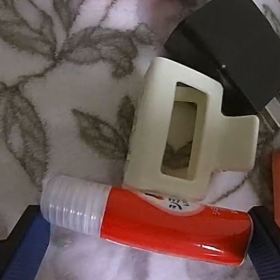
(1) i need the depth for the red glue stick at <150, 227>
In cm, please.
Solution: Somewhere near 10.6 centimeters.
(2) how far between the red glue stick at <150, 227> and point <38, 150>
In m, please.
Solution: Somewhere around 0.064 meters.
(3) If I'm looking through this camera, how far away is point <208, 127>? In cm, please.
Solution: Somewhere near 12.8 centimeters.
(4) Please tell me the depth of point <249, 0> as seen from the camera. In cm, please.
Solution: It's about 13.3 centimeters away.
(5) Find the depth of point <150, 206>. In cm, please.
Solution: 10.7 centimeters or so.
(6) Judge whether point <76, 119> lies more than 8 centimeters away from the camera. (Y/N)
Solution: Y
